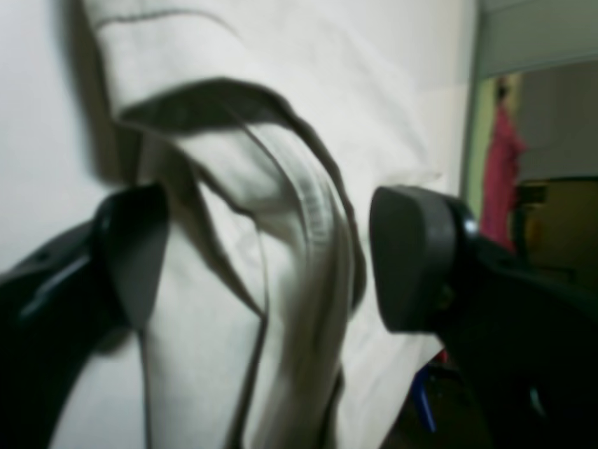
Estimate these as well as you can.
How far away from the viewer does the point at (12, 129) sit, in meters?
approx. 0.08 m
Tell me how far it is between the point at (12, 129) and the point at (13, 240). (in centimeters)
approx. 3 cm
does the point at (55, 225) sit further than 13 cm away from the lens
no
